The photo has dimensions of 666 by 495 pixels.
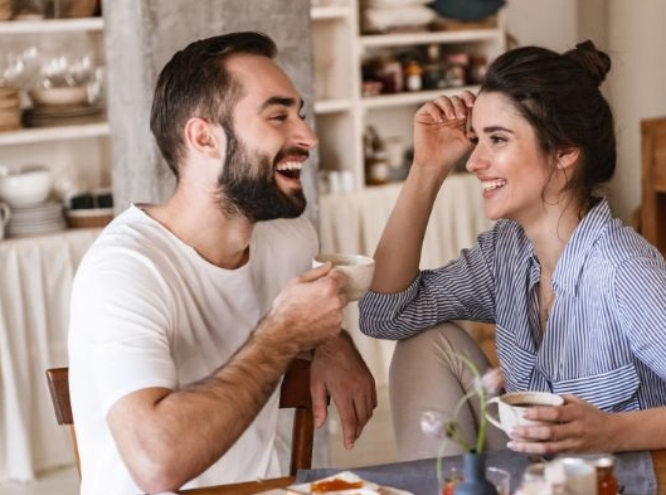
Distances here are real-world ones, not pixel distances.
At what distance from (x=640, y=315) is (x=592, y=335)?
0.16 meters

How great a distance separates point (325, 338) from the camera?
2.47 m

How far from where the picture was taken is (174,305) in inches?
99.5

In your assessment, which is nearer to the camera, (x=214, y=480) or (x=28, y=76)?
(x=214, y=480)

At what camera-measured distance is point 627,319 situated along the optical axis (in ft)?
8.16

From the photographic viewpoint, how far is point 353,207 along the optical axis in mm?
6053

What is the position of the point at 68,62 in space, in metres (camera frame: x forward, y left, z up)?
(5.50, 0.99, 0.69)

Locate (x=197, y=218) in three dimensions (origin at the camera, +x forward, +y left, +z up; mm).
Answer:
(2662, 247, 53)

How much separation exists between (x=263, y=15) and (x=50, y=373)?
5.38 feet

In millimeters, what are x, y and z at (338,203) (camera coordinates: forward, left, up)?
(6012, -21, 181)

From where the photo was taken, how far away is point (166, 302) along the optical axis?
2502 millimetres

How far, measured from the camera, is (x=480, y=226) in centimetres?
648

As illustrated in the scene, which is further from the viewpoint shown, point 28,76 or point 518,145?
point 28,76

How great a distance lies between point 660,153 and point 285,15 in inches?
69.7

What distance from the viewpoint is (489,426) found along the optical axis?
281 centimetres

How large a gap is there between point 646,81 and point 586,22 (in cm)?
47

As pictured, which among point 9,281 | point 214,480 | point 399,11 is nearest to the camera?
point 214,480

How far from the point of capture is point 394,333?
2904 millimetres

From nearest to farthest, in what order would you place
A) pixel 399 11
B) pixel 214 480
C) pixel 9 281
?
pixel 214 480 < pixel 9 281 < pixel 399 11

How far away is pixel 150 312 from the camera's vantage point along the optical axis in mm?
2436

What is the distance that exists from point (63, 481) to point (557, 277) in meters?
2.87

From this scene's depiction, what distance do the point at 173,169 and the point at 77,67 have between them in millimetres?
2839
